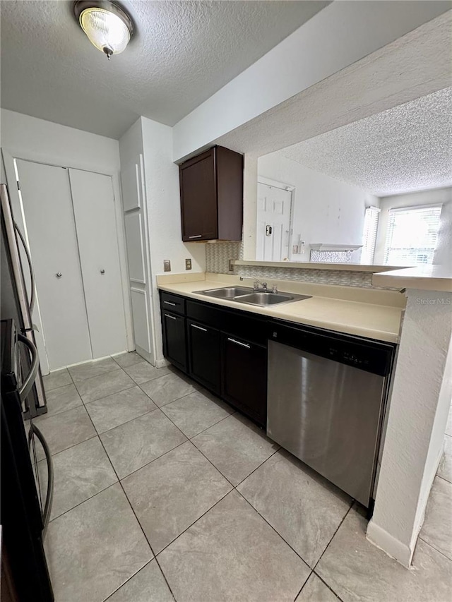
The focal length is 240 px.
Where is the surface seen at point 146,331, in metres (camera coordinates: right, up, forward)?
(-0.87, -0.33, 2.66)

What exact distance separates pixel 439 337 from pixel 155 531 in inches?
55.6

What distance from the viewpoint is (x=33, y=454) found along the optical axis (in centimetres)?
116

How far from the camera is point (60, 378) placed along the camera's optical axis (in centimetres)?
243

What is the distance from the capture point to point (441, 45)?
3.36 feet

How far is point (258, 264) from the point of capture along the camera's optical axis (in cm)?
228

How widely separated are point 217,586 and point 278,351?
981 mm

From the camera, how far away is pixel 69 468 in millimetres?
1415

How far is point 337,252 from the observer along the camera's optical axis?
4.33m

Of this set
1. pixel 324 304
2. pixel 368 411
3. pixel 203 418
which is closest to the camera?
pixel 368 411

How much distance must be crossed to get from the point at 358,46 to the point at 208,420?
2.30 m

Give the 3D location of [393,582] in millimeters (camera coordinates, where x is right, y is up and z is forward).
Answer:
(635, -1071, 923)

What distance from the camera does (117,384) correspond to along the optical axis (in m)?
2.30

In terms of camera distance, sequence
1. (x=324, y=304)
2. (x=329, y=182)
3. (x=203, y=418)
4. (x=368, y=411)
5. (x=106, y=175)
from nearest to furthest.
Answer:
1. (x=368, y=411)
2. (x=324, y=304)
3. (x=203, y=418)
4. (x=106, y=175)
5. (x=329, y=182)

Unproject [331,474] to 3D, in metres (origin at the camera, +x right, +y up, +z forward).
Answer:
(0.54, -0.89, 1.25)

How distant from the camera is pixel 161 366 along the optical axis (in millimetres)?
2639

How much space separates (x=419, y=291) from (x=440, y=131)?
288cm

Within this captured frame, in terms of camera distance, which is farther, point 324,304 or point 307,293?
point 307,293

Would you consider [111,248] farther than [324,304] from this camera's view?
Yes

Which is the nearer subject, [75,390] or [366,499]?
[366,499]

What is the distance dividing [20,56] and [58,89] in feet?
1.08

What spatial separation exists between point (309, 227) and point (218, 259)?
1.75 metres

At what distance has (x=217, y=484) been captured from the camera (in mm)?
1317
